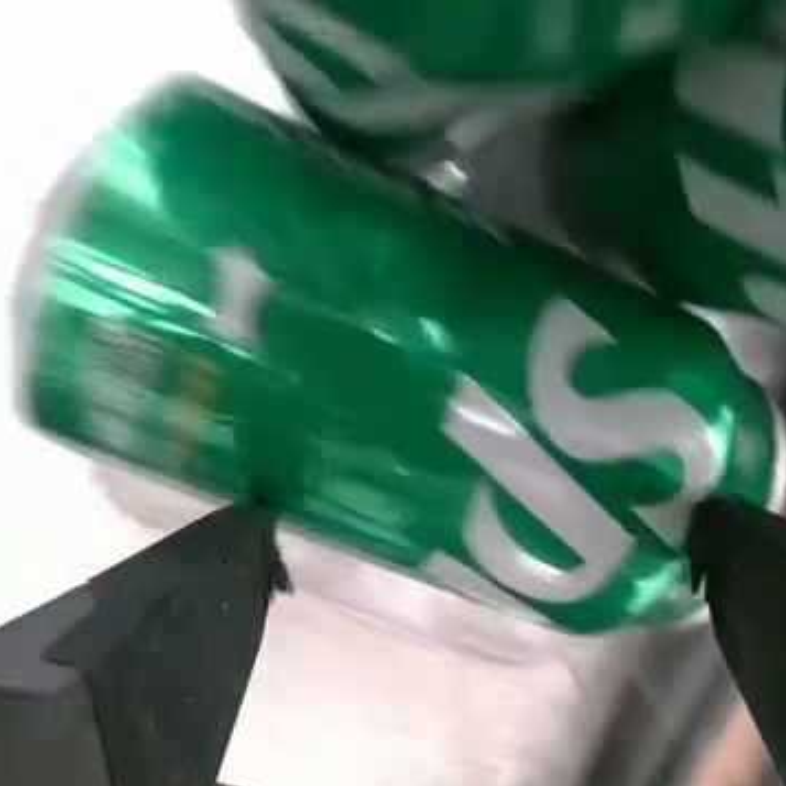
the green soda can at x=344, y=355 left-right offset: left by 21 mm
